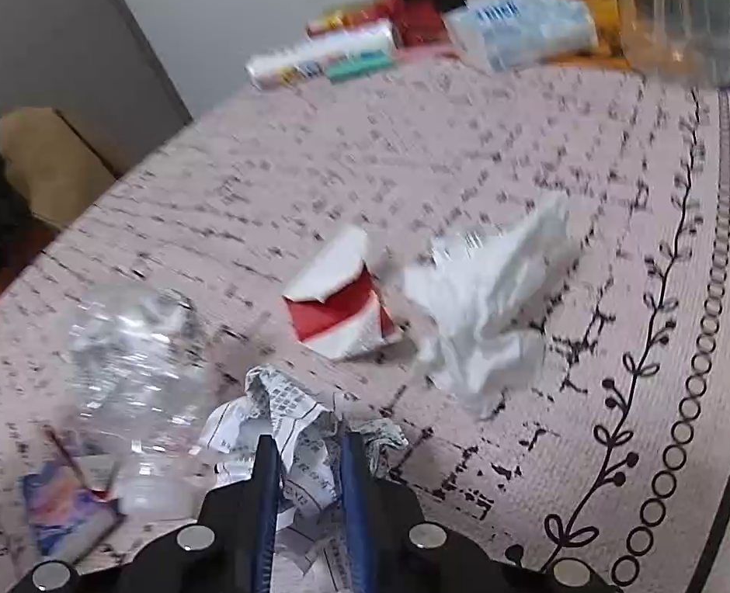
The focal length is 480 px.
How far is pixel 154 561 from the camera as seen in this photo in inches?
2.48

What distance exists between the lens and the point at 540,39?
39.7 cm

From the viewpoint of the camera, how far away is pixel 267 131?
0.482 metres

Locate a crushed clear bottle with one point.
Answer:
(143,367)

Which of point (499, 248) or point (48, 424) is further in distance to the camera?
point (48, 424)

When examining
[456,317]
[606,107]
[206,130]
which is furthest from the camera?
[206,130]

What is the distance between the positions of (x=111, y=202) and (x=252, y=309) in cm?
35.5

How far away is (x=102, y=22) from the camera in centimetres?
141.9

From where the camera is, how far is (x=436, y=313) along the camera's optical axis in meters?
0.171

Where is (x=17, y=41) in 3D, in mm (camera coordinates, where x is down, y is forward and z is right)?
(-951, 1185, -1193)

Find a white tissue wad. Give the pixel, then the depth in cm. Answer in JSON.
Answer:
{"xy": [484, 305], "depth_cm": 16.8}

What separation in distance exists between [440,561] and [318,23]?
0.647 m

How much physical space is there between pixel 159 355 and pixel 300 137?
30.5cm

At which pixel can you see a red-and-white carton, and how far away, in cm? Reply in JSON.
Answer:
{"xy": [345, 313], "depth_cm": 23.7}

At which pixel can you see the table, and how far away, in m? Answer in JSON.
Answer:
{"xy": [578, 476], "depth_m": 0.158}

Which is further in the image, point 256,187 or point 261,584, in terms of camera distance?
point 256,187

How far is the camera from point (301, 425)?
12.8 centimetres

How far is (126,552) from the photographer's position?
0.598ft

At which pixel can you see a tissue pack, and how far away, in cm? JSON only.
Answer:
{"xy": [523, 26], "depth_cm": 39.2}

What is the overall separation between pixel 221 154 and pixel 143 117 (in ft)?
4.995

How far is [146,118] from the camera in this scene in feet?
5.574

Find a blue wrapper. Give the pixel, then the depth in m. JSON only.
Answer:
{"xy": [65, 503], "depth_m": 0.189}

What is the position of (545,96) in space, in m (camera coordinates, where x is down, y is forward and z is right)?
(-0.172, 0.366, 0.159)
